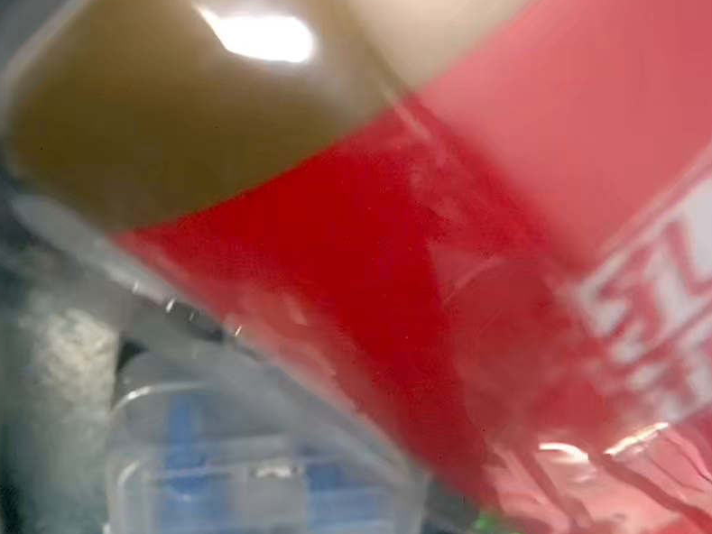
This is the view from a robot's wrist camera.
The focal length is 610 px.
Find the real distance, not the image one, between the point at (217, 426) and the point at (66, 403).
0.023 m

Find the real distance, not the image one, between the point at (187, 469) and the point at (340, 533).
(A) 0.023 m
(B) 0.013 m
(A) 0.023 m

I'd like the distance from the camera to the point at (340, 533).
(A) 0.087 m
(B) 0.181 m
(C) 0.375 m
(A) 0.087 m

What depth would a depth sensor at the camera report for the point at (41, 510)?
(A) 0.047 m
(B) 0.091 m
(B) 0.091 m

